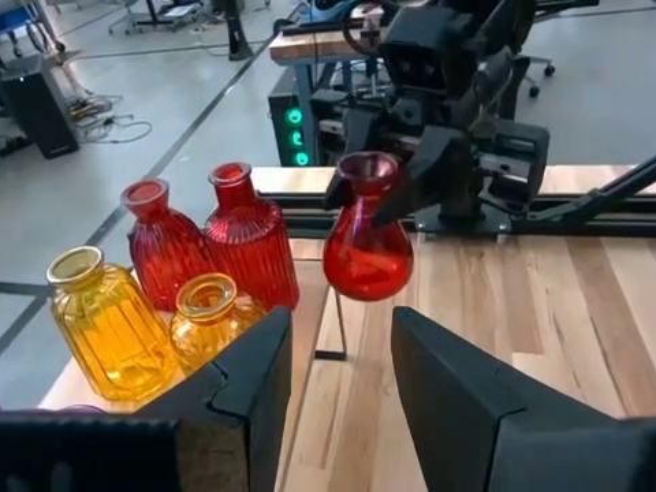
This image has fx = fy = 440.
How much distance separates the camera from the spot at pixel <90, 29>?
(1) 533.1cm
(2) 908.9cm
(1) 533.1cm
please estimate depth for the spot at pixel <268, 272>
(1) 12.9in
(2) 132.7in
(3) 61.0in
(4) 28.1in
(1) 12.9in
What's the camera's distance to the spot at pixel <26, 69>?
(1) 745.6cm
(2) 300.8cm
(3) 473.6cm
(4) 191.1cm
(2) 300.8cm
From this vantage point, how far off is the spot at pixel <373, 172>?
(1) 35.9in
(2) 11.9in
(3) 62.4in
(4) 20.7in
(2) 11.9in
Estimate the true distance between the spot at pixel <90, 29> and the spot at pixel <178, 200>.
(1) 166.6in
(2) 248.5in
(1) 166.6in
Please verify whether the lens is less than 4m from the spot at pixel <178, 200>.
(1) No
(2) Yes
(2) Yes
